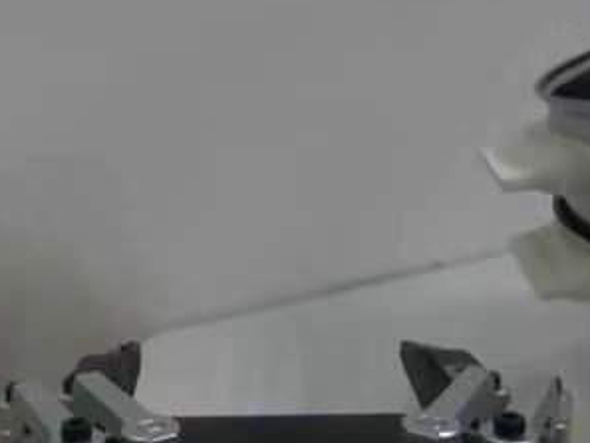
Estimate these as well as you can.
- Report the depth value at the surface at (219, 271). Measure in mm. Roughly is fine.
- Around 759 mm.
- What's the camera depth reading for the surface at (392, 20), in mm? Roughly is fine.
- Around 666 mm.
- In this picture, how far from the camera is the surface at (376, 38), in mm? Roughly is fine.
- Around 672 mm.
